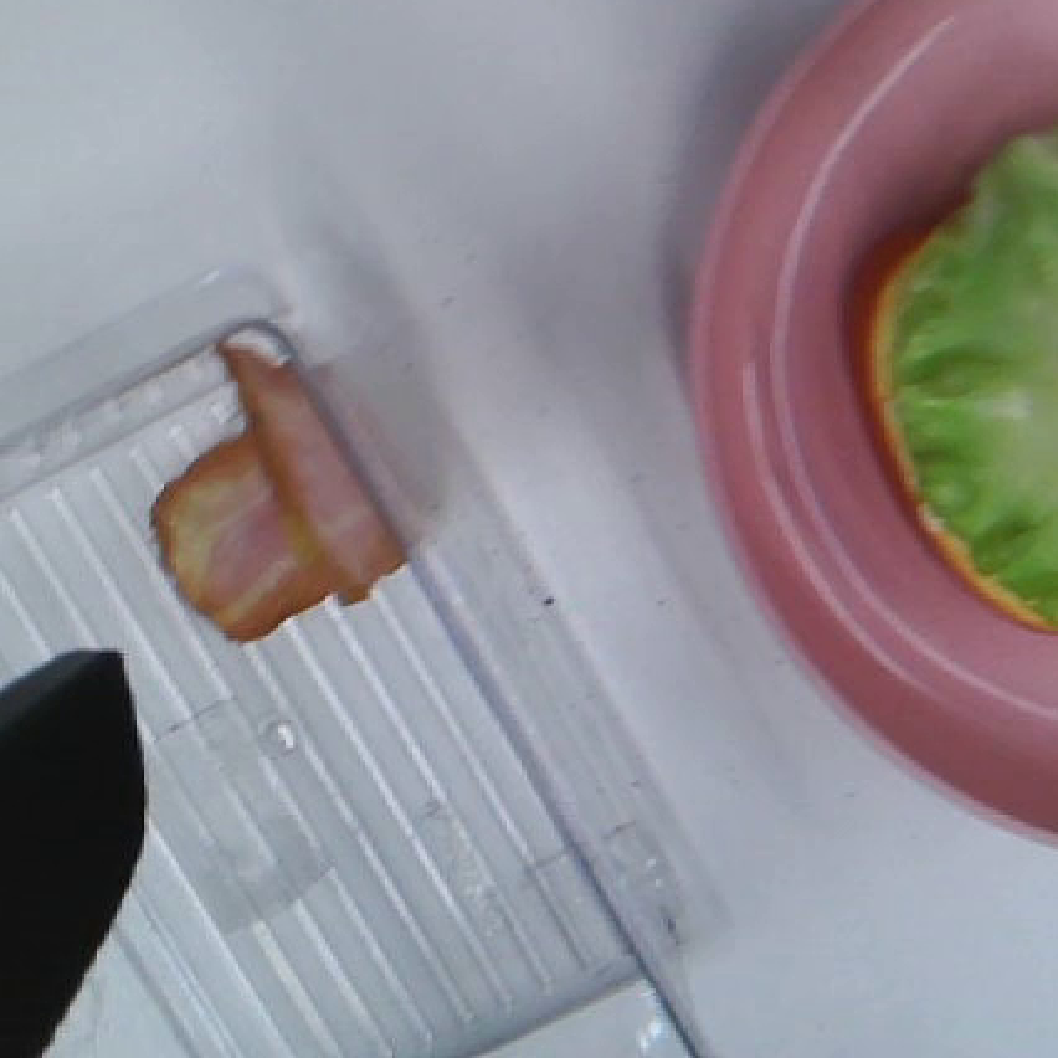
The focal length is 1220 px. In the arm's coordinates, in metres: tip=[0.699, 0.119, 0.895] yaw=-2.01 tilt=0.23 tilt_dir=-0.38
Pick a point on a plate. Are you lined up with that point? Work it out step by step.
Plate: pixel (798, 314)
Where the gripper would land: (626, 449)
Error right in the picture ≈ 0.038 m
Error up in the picture ≈ 0.032 m
Picture right, in the arm's axes = (cos(yaw), sin(yaw)) = (cos(-2.01), sin(-2.01)) = (-0.425, -0.905)
Picture up, in the arm's axes = (-sin(yaw), cos(yaw)) = (0.905, -0.425)
Move = error right · picture right + error up · picture up = 0.038 · (-0.425, -0.905) + 0.032 · (0.905, -0.425) = (0.013, -0.048) m
Target = tip + move = (0.699, 0.119) + (0.013, -0.048) = (0.712, 0.071) m
Length of the move = √(0.013² + (-0.048)²) = 0.050 m
Lined up (within 0.02 m)? 0.050 ≥ 0.02, so no
